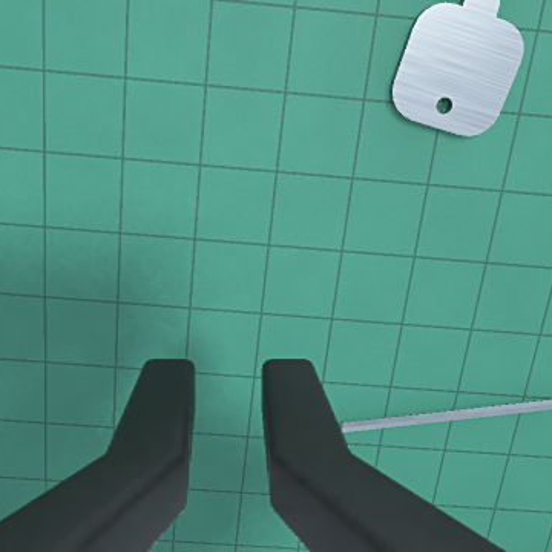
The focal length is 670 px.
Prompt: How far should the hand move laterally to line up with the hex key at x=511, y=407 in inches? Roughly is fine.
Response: 3 inches to the right.

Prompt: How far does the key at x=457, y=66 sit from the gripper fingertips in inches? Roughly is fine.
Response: 4 inches.

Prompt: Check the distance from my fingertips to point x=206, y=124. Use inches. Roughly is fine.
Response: 3 inches.

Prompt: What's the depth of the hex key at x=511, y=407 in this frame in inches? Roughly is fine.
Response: 8 inches.

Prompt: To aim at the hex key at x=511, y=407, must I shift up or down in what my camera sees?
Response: Down.

